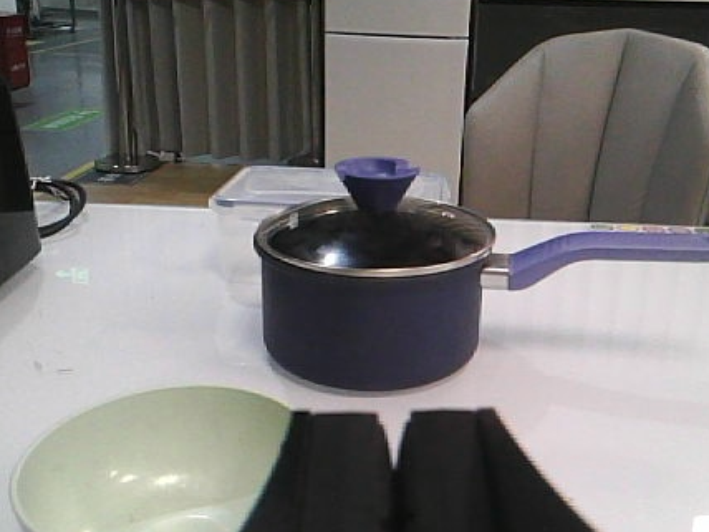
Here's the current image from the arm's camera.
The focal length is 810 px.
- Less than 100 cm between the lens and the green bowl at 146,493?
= yes
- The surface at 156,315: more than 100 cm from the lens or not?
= no
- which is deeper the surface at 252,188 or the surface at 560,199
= surface at 560,199
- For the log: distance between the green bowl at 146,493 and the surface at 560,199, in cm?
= 132.6
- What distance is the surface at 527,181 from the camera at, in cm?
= 164.4
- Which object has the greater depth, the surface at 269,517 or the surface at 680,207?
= surface at 680,207
